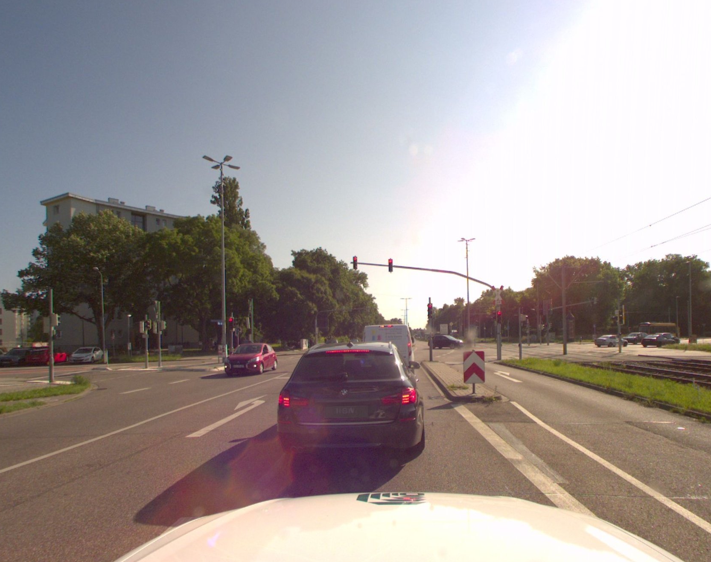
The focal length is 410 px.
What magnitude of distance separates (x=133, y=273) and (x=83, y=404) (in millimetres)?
51690

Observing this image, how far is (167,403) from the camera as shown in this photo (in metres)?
10.9

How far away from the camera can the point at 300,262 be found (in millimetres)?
66556

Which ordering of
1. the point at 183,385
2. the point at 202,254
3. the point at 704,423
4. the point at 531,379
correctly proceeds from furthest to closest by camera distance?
1. the point at 202,254
2. the point at 183,385
3. the point at 531,379
4. the point at 704,423

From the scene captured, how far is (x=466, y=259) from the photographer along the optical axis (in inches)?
2160

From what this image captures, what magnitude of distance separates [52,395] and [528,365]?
59.6 feet

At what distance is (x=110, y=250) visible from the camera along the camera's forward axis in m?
53.9

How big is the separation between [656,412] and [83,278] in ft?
181

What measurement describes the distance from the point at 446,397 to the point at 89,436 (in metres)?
7.30

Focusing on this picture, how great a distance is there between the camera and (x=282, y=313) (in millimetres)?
58516

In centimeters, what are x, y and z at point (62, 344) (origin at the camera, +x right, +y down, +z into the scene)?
(-4297, 954, 6362)

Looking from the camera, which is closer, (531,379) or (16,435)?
(16,435)

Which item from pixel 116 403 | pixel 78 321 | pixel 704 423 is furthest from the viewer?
pixel 78 321

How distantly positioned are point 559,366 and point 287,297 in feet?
145

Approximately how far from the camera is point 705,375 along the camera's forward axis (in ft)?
47.0

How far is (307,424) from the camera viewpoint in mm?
4554

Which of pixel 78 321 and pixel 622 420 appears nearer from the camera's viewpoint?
pixel 622 420

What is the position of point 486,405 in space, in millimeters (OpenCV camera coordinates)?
(3063, 2859, 9202)

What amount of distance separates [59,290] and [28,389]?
1460 inches

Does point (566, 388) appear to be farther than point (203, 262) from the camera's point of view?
No

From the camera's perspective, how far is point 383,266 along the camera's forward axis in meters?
27.3

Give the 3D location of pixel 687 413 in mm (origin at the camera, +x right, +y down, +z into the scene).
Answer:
(6493, 2523, 7387)

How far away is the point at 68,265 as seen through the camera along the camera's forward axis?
5111 cm
